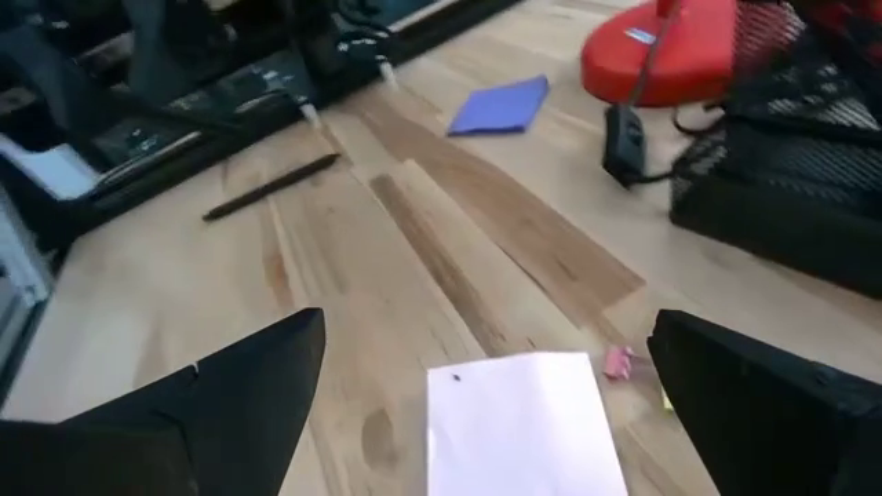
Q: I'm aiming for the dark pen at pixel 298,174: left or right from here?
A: Left!
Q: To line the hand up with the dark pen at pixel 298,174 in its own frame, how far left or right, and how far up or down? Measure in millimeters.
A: The gripper should go 157 mm left and 29 mm down.
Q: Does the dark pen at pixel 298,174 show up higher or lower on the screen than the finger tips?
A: The dark pen at pixel 298,174 is higher in the 2D image.
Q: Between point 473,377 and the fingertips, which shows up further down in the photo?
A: Point 473,377 is further down in the photo.
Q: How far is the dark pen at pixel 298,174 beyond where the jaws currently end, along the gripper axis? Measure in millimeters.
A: I'd say 331 mm.
